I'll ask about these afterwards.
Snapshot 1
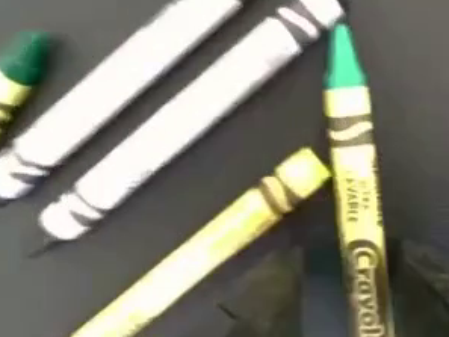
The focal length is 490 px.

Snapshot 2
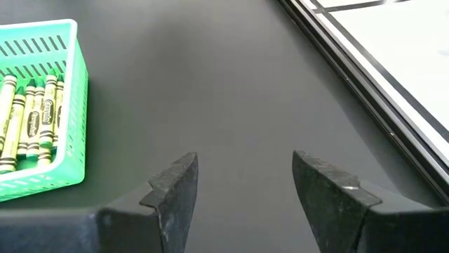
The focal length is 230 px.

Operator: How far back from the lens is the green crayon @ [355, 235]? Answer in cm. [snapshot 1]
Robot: 9.4 centimetres
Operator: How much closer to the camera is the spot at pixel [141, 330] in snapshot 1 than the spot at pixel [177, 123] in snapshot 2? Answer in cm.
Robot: 10.5 centimetres
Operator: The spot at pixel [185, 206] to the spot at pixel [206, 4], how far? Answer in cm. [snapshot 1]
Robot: 4.4 centimetres
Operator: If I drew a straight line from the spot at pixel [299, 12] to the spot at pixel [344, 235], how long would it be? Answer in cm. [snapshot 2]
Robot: 32.2 centimetres
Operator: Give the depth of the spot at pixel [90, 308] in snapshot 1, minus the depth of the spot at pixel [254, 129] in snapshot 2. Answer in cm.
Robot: -10.1 centimetres
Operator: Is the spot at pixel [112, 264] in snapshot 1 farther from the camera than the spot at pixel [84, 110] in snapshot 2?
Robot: no
